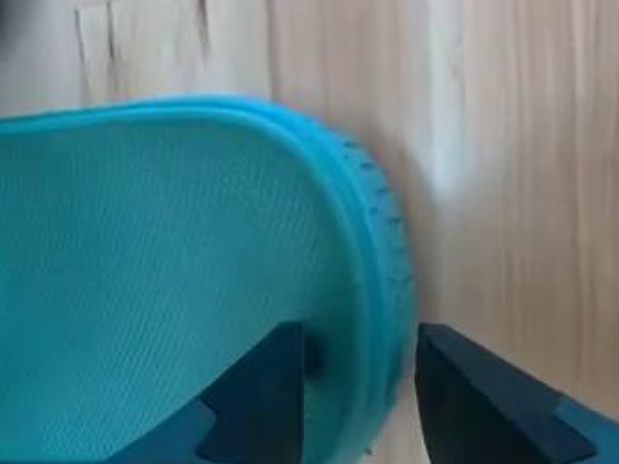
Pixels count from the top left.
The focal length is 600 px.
Vertically, in the gripper's view, how far is the textured footbed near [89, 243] from the jaws' center line? I need it in millimetres.
Answer: 11 mm up.
How far should I advance the hand so its fingertips are level with the textured footbed?
[A] 13 mm
[B] 26 mm
Answer: [B] 26 mm
Would you say the textured footbed is left or right of the gripper?
[A] right
[B] left
Answer: [B] left
